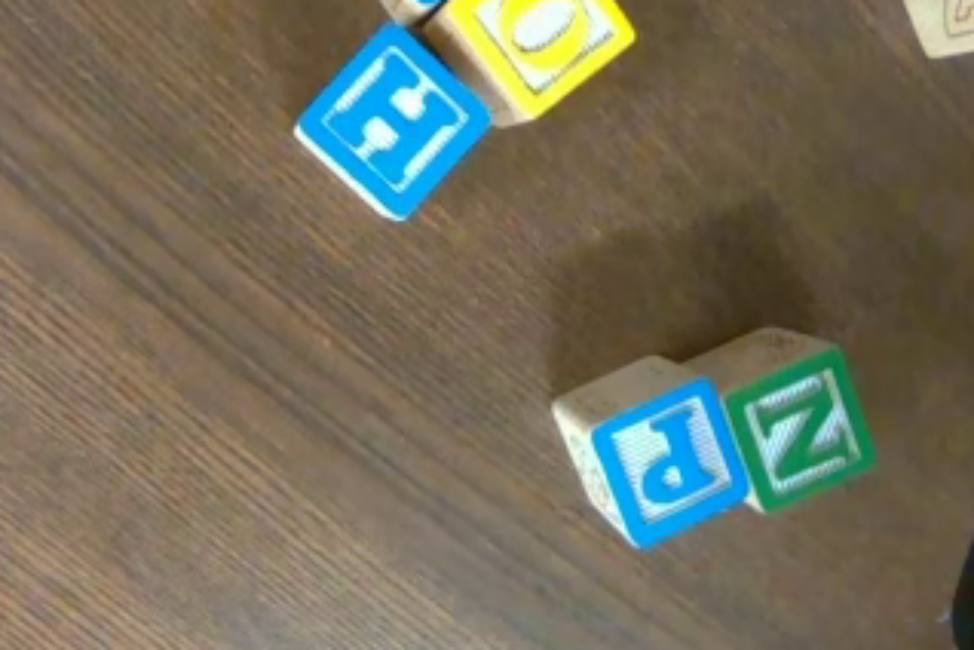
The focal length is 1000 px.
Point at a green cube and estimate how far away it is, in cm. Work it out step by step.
Position in the image: (782, 378)
Edges: (754, 332), (821, 490)
Size in the image = √((821 − 754)² + (490 − 332)²) = 172 px
Physical size ≈ 4.0 cm
Depth = focal length × physical size / size in the image = 1000 × 4.0 / 172 = 23.3 cm
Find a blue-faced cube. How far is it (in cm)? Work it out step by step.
Position in the image: (393, 124)
Edges: (344, 178), (446, 67)
Size in the image = √((446 − 344)² + (178 − 67)²) = 151 px
Physical size ≈ 3.1 cm
Depth = focal length × physical size / size in the image = 1000 × 3.1 / 151 = 20.5 cm
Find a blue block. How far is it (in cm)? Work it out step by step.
Position in the image: (666, 452)
Edges: (610, 489), (731, 438)
Size in the image = √((731 − 610)² + (489 − 438)²) = 131 px
Physical size ≈ 2.9 cm
Depth = focal length × physical size / size in the image = 1000 × 2.9 / 131 = 22.1 cm
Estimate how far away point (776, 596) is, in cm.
25.5
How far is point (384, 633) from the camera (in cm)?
24.1
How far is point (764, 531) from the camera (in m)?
0.253
